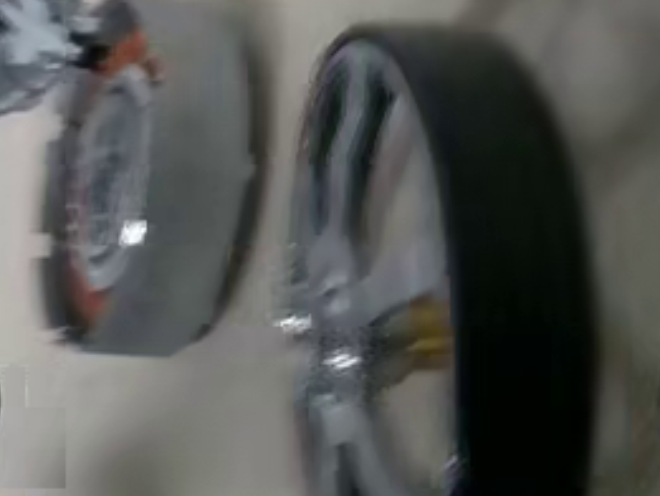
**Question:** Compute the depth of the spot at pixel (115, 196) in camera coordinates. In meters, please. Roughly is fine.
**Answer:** 0.25 meters

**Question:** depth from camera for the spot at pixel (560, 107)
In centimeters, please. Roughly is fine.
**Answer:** 15 centimeters

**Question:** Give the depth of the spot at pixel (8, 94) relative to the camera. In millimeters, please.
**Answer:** 289 millimeters

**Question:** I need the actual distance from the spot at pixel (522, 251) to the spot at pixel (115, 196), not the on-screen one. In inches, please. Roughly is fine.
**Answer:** 6 inches

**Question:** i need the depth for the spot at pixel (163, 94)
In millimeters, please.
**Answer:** 218 millimeters

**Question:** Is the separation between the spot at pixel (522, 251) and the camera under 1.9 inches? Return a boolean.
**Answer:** false

